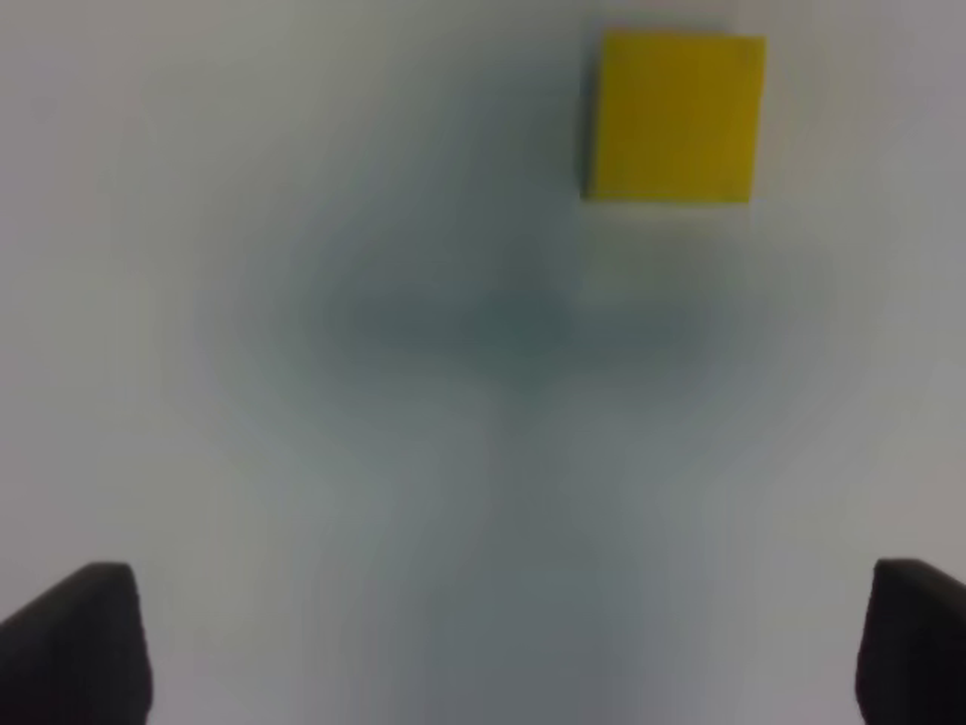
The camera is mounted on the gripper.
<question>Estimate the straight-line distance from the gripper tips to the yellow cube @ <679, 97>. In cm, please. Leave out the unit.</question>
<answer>16.4</answer>
